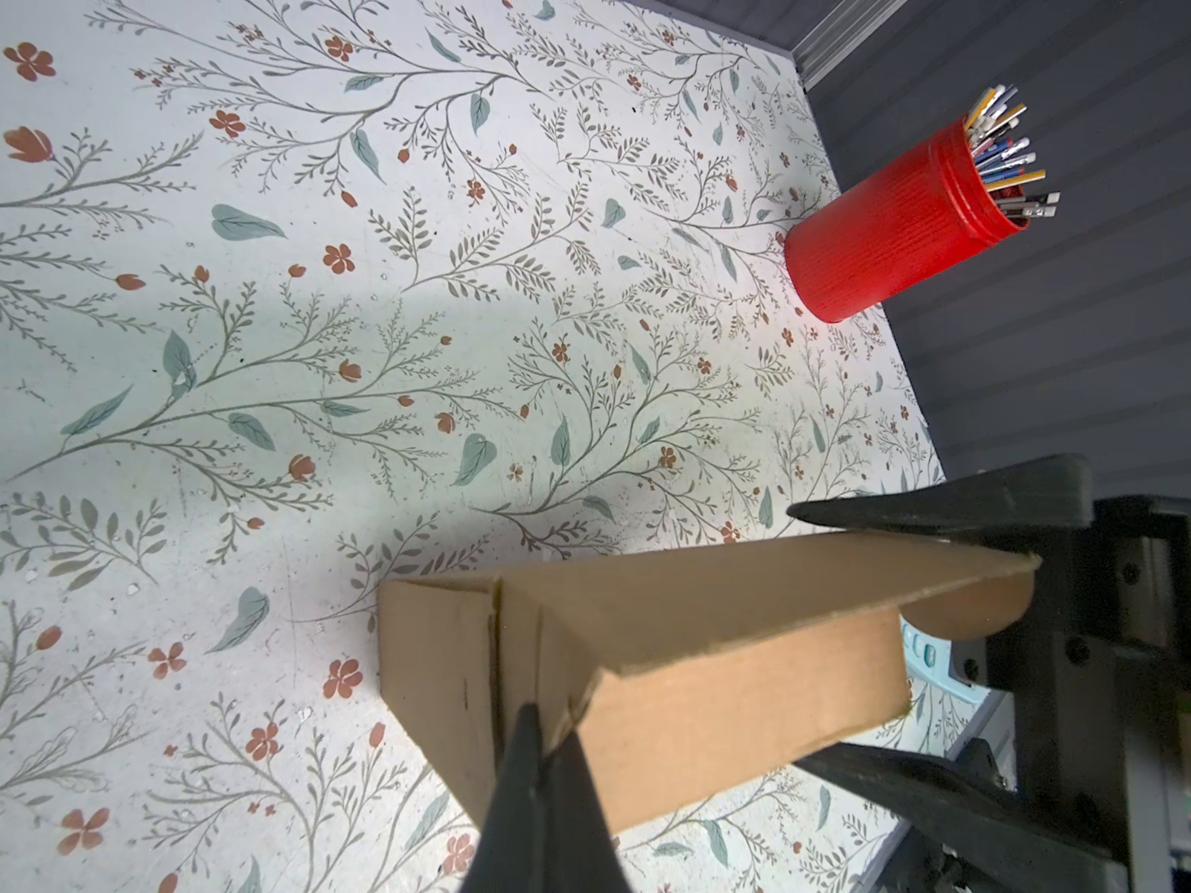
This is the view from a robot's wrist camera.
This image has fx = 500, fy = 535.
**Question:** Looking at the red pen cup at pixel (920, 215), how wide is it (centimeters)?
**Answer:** around 9.7cm

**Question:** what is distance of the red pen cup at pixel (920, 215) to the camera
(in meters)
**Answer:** around 0.407m

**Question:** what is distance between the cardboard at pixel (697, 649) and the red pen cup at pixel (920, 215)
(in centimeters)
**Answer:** around 48.0cm

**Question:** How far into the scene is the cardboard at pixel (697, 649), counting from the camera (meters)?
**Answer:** around 0.079m

